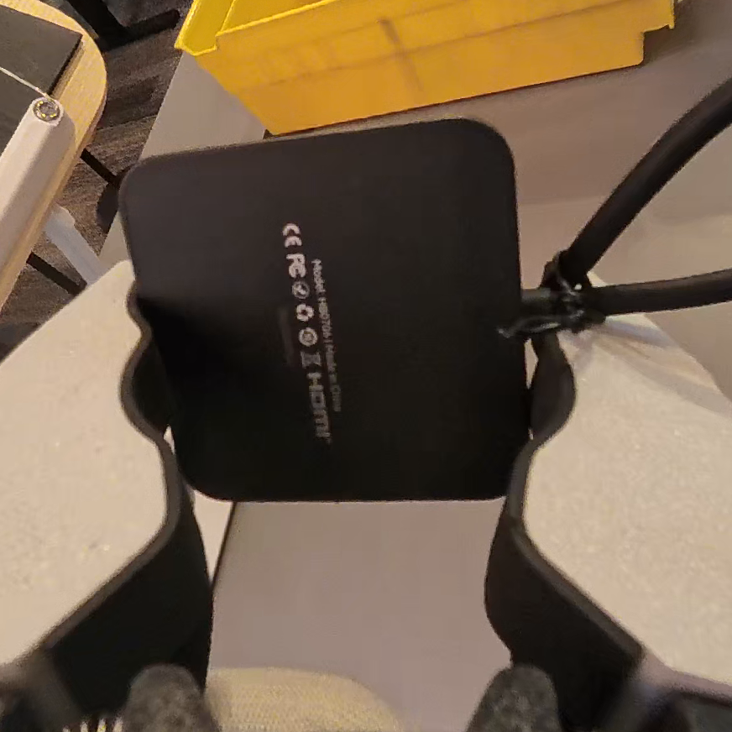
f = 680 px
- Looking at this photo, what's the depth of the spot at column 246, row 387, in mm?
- 112mm.
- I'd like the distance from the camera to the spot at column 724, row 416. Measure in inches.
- 3.6in.
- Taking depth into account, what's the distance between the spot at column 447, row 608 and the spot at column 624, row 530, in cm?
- 24.9cm.
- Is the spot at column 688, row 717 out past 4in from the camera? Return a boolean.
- False
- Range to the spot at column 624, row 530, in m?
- 0.075m.
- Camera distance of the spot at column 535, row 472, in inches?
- 3.2in.
